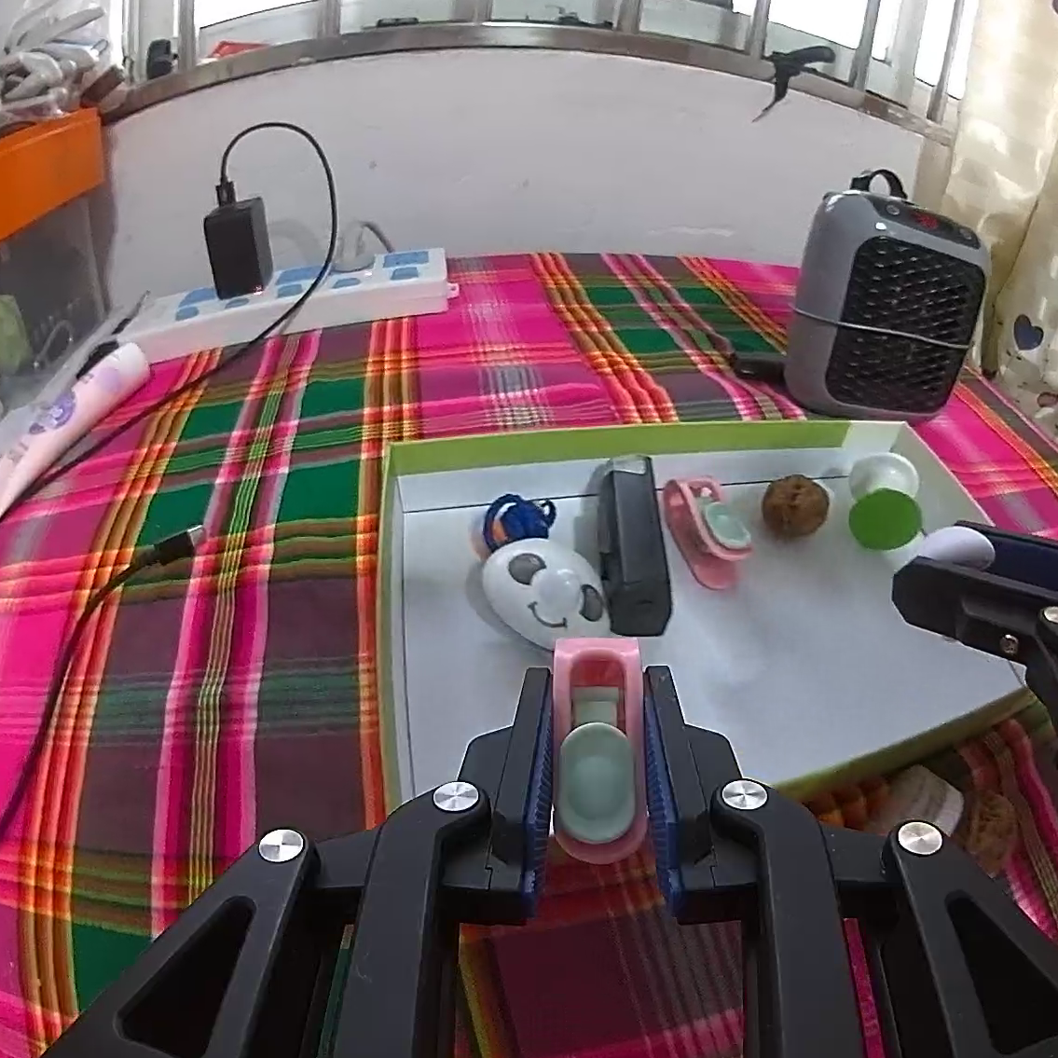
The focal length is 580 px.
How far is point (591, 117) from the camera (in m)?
0.431
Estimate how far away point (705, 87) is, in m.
0.425
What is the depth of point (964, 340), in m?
0.265
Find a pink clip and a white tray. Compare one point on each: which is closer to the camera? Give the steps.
Pink clip: pixel (712, 563), depth ≈ 21.6 cm
White tray: pixel (820, 689), depth ≈ 18.4 cm
Depths: 18.4 < 21.6
Closer: white tray
